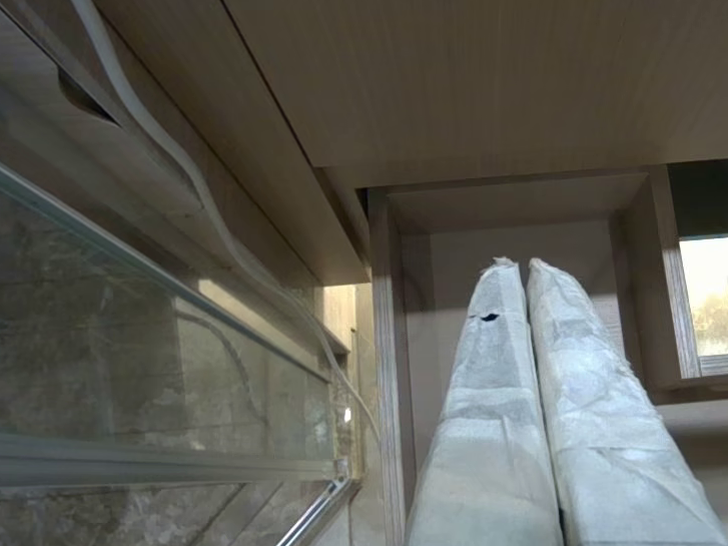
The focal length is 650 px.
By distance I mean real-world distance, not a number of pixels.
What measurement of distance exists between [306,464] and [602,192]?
0.436m

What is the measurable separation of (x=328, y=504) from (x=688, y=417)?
0.475 meters

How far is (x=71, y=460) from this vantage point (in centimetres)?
34.5

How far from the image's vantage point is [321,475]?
2.606 ft

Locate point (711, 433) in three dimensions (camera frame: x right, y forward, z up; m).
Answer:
(0.355, 0.615, -0.165)

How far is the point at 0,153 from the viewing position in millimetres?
318

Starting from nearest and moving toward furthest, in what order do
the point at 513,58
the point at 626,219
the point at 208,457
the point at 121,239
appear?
the point at 513,58, the point at 121,239, the point at 208,457, the point at 626,219

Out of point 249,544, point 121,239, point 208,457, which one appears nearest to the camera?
point 121,239

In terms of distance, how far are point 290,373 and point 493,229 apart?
0.273m

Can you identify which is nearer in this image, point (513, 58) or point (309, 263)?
point (513, 58)

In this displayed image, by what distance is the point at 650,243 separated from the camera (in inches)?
23.46

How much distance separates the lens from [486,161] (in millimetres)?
523

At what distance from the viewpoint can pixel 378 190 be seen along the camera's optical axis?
2.020 ft

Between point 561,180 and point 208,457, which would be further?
point 561,180

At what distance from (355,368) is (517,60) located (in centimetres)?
62.7

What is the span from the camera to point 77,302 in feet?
1.210

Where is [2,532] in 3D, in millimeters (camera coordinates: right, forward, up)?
(-476, 924, -349)

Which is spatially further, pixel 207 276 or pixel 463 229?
pixel 463 229

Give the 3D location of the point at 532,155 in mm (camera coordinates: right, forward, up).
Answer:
(134, 514, 93)

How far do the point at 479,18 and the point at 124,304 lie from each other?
26.2cm

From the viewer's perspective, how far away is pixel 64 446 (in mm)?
339

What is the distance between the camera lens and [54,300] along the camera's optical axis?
0.350 m

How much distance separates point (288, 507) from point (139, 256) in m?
0.544
